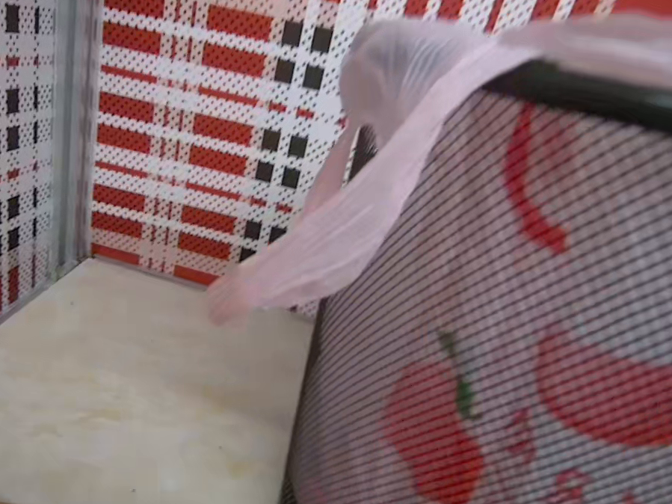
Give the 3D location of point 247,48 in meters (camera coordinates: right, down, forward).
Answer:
(-0.097, -0.199, 0.539)

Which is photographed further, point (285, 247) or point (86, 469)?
point (86, 469)

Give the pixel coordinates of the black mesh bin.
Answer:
[577, 389]

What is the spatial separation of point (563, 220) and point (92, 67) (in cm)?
53.1

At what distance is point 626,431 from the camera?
17.6cm

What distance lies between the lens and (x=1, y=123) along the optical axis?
1.416 ft

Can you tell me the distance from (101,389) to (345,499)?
0.23 m

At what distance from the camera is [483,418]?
19.1 centimetres

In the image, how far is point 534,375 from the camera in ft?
0.59

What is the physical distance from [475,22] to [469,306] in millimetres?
421

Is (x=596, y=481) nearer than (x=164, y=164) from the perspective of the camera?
Yes

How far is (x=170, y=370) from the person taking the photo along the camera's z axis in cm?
42.2

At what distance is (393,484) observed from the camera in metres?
0.22

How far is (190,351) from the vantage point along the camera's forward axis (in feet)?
1.50

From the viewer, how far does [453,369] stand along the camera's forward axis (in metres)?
0.19

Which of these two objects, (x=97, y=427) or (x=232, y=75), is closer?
(x=97, y=427)

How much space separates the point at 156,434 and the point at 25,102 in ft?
1.14

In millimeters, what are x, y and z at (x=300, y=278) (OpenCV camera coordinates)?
(-13, 9, 171)
